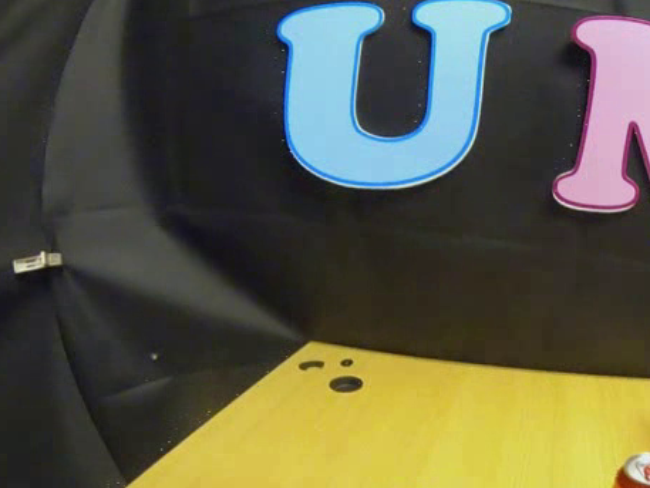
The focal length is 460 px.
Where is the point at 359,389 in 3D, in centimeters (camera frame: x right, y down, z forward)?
(4.1, 24.7, 66.7)

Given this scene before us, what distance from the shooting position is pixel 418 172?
0.611 meters

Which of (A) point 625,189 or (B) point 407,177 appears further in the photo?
(B) point 407,177

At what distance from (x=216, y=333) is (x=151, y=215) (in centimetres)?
27.2

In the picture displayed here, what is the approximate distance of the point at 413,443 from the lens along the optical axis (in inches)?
20.14

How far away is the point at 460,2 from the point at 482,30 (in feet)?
0.200

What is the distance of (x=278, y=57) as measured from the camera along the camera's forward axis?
0.662 metres

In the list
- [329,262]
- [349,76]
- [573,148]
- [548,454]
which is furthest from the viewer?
[329,262]

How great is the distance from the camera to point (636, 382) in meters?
0.566

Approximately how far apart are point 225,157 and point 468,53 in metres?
0.420

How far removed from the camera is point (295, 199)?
71.8cm

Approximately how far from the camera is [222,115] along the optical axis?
73.2 cm

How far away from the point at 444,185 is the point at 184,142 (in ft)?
1.558

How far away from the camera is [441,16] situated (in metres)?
0.543

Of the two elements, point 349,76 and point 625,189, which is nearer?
point 625,189

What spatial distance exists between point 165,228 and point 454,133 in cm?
54.7

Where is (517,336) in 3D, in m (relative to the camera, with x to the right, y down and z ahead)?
(0.288, 0.161, 0.634)

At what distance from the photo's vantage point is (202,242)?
2.693 feet

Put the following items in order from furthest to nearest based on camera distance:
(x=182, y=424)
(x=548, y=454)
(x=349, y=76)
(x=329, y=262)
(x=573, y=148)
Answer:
(x=182, y=424)
(x=329, y=262)
(x=349, y=76)
(x=573, y=148)
(x=548, y=454)

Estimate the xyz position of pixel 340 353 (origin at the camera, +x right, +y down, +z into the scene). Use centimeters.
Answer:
(2.1, 21.9, 80.5)

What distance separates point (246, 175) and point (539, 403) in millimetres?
604

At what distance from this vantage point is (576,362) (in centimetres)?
59.5

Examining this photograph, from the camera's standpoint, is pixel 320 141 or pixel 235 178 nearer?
pixel 320 141
